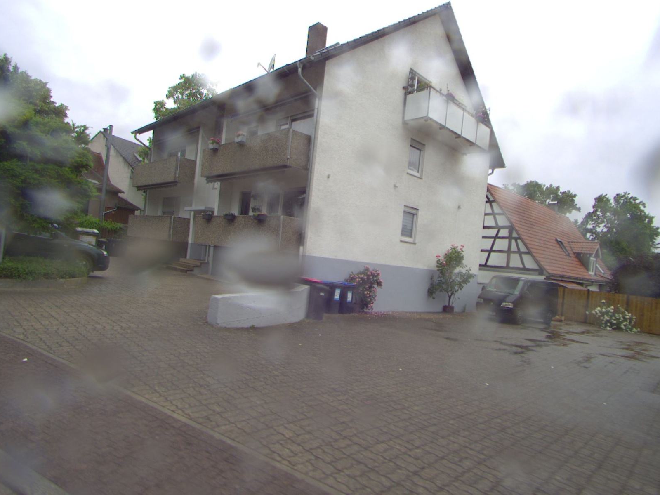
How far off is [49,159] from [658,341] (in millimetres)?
23772

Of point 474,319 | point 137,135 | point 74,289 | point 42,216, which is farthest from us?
point 137,135

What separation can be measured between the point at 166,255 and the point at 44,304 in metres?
17.5

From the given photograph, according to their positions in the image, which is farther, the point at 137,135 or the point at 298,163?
the point at 137,135

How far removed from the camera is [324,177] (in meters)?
13.9

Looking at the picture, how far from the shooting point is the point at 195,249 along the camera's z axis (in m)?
20.3

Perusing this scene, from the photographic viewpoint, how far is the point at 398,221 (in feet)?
54.6

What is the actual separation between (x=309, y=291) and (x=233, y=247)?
4886 mm

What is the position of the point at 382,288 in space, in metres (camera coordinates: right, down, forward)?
(2.00, 1.51, 15.42)

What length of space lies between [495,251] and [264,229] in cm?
1934

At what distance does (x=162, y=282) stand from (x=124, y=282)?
1.59 meters

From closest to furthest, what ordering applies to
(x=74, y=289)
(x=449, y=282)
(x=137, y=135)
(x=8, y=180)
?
(x=8, y=180)
(x=74, y=289)
(x=449, y=282)
(x=137, y=135)

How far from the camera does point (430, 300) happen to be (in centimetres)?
1866

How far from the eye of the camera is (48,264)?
910 cm

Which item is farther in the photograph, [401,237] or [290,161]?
[401,237]

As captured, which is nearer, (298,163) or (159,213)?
(298,163)

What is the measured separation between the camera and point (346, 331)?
974 cm

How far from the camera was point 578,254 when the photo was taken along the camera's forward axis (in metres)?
31.2

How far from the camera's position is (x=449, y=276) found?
1801cm

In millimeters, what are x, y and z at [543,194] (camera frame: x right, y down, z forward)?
(33045, -7992, 62015)

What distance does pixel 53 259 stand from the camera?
32.4 ft

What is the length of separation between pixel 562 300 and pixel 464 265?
8.53 metres

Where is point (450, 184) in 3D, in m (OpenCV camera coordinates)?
(5.75, -2.89, 19.24)
